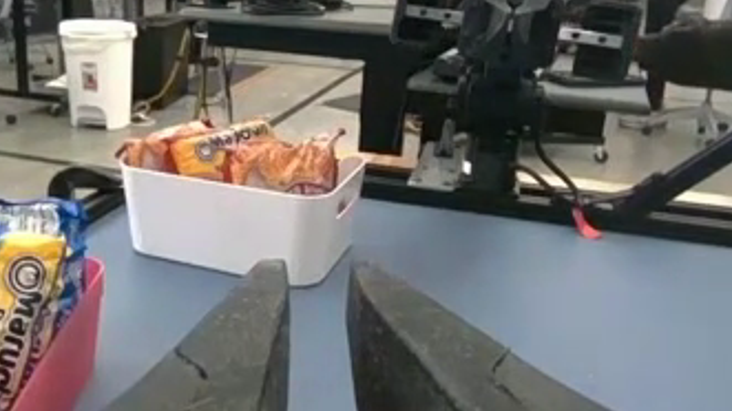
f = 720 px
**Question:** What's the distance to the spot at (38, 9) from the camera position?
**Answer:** 438.3 cm

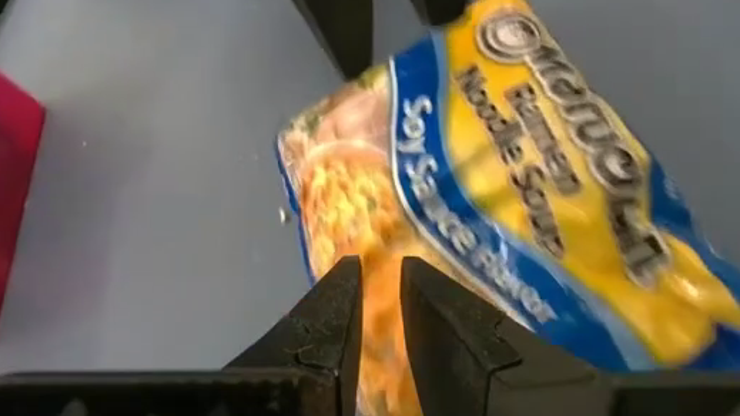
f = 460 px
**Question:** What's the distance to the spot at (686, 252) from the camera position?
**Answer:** 11.8 cm

